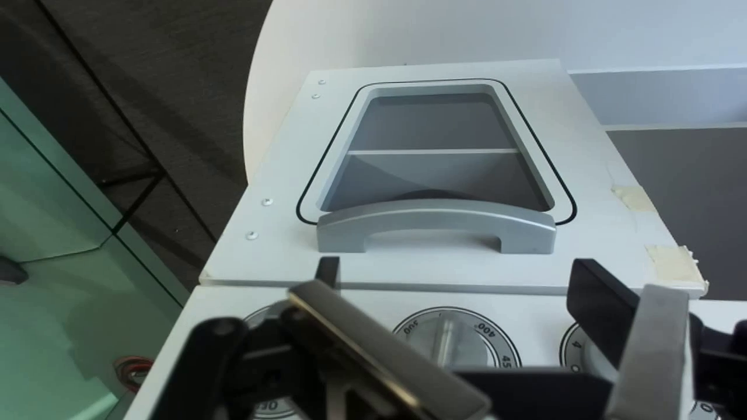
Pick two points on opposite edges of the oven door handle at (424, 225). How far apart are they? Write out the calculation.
Physical size ≈ 12.1 cm
Opposite edges: (317, 225), (555, 227)
Size in the image = √((555 − 317)² + (227 − 225)²) = 238 px
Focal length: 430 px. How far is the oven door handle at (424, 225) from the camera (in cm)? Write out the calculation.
Depth = focal length × physical size / size in the image = 430 × 12.1 / 238 = 21.9 cm
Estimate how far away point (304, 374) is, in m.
0.112
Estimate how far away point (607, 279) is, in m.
0.141
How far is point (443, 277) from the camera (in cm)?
21.3
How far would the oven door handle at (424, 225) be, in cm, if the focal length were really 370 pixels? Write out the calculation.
Depth = focal length × physical size / size in the image = 370 × 12.1 / 238 = 18.8 cm
